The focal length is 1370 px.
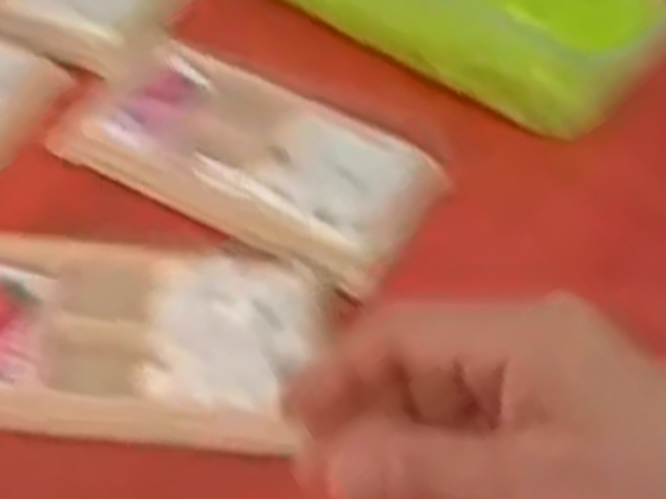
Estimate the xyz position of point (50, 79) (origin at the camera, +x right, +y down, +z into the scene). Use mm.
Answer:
(-115, -69, 548)

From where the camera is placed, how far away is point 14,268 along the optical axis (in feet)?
1.564

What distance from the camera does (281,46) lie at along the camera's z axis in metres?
0.597

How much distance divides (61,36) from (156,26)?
1.60 inches

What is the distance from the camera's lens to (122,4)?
58.5 cm

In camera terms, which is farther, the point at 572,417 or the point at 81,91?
the point at 81,91

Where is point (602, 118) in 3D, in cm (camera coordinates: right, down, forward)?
(11.1, -5.5, 58.2)

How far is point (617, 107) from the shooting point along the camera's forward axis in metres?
0.590

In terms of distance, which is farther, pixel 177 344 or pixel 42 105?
pixel 42 105

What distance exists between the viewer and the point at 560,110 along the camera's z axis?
57.6 centimetres

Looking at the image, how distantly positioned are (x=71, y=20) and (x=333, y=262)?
0.163 metres

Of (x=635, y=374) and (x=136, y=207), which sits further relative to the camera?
(x=136, y=207)

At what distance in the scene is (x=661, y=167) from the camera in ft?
1.903

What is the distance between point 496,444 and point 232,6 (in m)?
0.320

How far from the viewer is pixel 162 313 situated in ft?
1.559

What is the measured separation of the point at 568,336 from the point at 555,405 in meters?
0.017

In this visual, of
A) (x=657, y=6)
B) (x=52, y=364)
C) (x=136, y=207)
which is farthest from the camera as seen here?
(x=657, y=6)

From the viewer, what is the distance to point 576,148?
57.4cm

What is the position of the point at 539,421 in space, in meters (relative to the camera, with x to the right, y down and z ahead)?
(0.050, 0.042, 0.341)

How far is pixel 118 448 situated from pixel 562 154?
232 mm

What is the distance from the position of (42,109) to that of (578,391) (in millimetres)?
280

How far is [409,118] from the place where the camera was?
575 mm

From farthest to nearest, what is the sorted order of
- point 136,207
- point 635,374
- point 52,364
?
1. point 136,207
2. point 52,364
3. point 635,374
